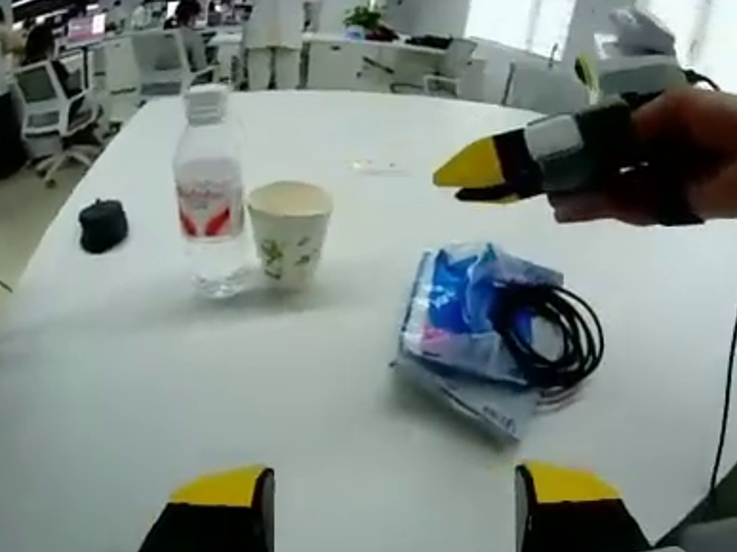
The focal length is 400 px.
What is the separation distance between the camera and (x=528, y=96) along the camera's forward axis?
5.847 feet

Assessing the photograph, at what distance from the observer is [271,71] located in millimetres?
2589

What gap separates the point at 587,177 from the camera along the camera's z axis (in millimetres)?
213

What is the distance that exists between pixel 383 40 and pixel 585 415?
12.083 ft

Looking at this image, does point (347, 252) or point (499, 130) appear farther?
point (499, 130)

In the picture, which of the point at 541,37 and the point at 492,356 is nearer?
the point at 492,356

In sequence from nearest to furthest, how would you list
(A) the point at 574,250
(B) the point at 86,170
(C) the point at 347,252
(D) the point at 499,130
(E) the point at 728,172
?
(E) the point at 728,172
(C) the point at 347,252
(A) the point at 574,250
(D) the point at 499,130
(B) the point at 86,170

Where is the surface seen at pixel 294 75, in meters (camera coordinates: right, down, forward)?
(-0.563, -1.481, 2.682)

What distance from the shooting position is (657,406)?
0.923ft

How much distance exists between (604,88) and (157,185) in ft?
1.78

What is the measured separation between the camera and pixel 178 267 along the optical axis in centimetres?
37.0

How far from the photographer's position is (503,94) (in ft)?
10.60

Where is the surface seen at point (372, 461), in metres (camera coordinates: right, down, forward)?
(0.001, 0.118, 0.237)

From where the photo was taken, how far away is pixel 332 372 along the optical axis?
0.29 meters

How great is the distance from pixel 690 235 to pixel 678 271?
0.23 m

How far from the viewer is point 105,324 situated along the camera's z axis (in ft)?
0.98

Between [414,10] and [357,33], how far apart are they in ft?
8.80

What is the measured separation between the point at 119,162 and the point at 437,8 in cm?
554.1

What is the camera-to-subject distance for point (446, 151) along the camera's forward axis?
2.404 ft

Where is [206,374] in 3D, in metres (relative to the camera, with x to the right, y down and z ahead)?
(-0.121, 0.071, 0.276)

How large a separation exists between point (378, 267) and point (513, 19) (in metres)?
4.28

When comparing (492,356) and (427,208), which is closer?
(492,356)

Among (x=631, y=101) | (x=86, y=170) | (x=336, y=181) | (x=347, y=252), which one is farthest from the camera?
(x=86, y=170)
